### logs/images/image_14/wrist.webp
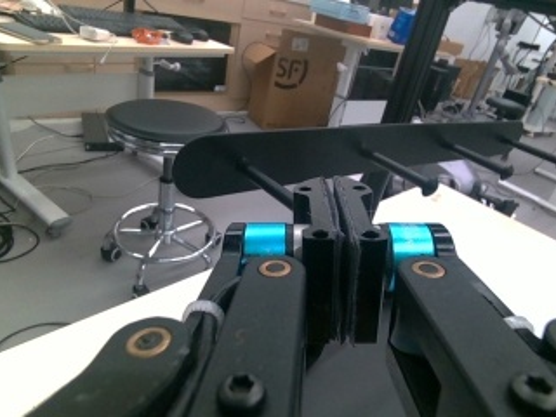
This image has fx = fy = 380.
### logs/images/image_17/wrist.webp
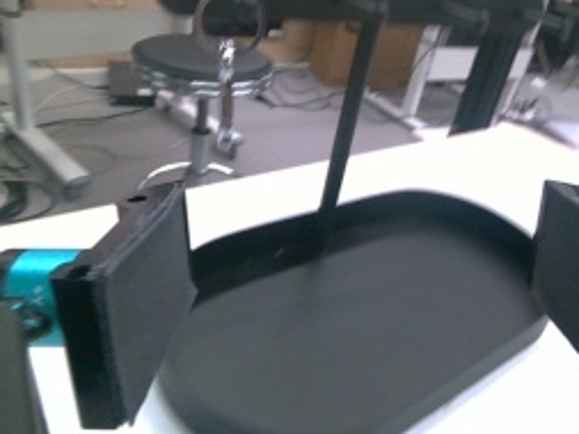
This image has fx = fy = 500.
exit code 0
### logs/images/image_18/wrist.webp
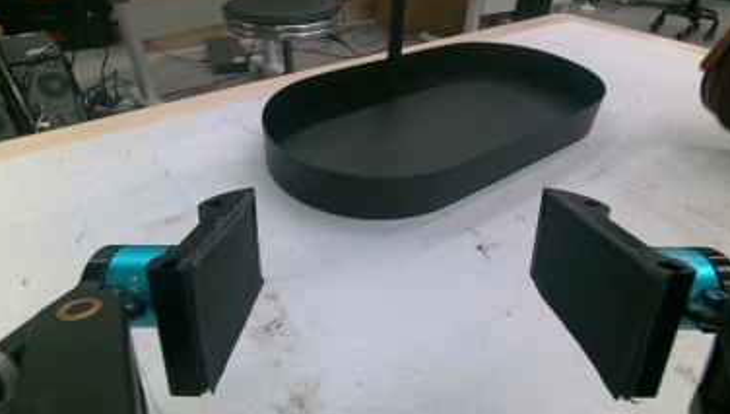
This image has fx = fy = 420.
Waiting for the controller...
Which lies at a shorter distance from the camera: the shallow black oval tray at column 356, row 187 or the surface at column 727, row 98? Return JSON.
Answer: {"answer": "shallow black oval tray at column 356, row 187"}
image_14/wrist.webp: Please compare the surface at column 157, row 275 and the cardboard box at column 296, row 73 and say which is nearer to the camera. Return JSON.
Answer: {"answer": "surface at column 157, row 275"}
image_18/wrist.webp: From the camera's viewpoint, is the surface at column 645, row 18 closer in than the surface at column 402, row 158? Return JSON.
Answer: {"answer": false}
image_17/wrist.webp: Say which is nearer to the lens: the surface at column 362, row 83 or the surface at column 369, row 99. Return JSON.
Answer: {"answer": "surface at column 362, row 83"}
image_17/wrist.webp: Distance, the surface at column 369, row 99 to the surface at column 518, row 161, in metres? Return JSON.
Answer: {"answer_m": 1.95}
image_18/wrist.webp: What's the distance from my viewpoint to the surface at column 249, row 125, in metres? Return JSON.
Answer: {"answer_m": 0.34}
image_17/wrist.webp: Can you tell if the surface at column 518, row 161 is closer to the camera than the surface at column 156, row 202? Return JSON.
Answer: {"answer": false}
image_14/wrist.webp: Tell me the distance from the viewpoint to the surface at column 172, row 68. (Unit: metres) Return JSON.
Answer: {"answer_m": 2.42}
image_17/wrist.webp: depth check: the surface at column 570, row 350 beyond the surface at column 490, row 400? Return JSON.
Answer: {"answer": true}
